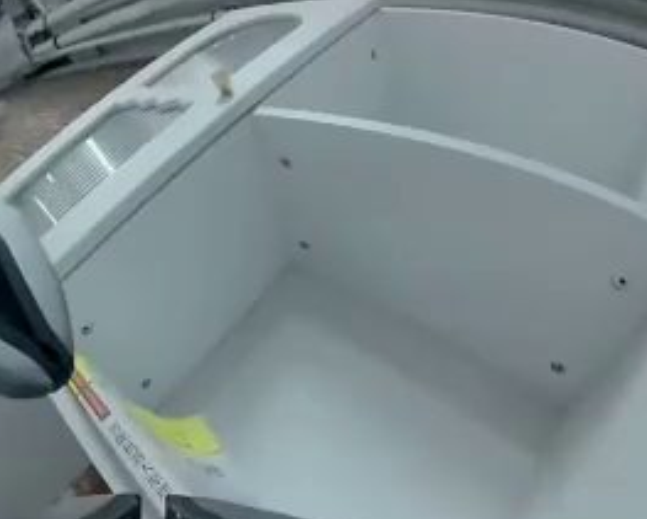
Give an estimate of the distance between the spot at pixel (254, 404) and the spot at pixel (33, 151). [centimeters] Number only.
170.1
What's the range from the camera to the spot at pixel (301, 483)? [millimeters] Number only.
369
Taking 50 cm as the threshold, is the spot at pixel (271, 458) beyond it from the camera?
Nope
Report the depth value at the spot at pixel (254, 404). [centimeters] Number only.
42.8
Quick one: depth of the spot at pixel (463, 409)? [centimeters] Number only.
40.9
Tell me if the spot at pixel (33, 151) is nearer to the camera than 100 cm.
Nope
